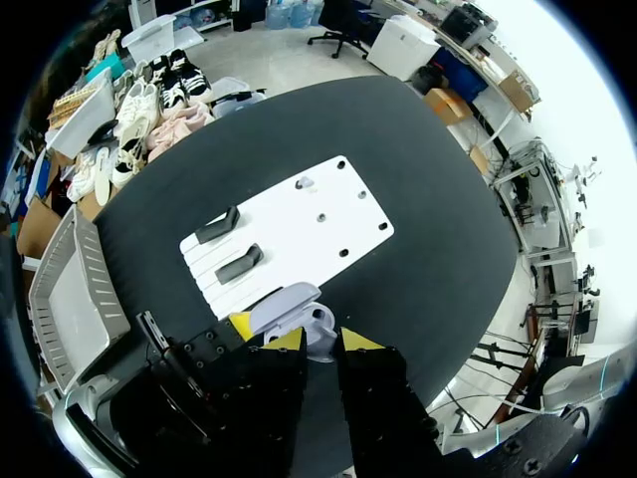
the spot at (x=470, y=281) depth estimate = 14.7 inches
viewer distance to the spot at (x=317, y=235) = 11.8 inches
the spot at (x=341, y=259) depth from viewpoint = 11.9 inches
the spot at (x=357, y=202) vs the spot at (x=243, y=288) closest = The spot at (x=243, y=288)
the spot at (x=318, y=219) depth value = 11.9 inches
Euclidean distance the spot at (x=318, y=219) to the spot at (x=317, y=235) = 0.9 inches
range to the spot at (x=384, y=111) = 15.4 inches
